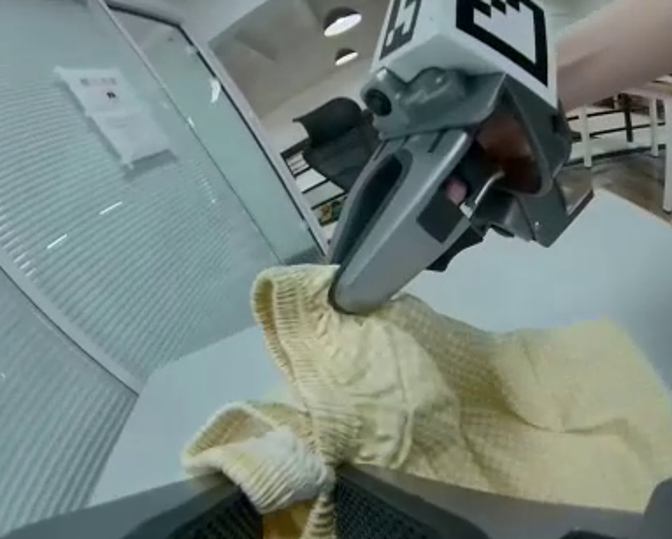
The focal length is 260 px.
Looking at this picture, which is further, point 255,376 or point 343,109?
point 343,109

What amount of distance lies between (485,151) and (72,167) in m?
0.934

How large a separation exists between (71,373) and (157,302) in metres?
0.326

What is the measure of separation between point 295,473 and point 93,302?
0.706 m

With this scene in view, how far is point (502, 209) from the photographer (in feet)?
0.525

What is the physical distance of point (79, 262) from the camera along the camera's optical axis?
49.0 centimetres

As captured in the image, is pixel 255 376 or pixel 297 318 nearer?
pixel 297 318

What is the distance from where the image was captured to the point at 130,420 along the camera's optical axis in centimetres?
38.1

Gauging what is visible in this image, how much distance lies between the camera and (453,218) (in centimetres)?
13.3

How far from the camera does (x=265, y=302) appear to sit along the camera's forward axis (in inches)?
5.08

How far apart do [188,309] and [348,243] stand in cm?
78.0

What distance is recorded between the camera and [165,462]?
0.834 ft

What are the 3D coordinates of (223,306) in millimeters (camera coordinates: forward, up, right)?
(942, -128, -423)

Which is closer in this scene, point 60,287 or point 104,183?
point 60,287

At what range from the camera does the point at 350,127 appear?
116.0 centimetres

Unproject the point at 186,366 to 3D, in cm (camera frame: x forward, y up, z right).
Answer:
(46.5, -18.9, -30.7)

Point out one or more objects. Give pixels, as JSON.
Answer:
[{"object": "pants", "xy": [502, 402]}]

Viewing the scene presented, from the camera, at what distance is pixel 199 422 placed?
304mm
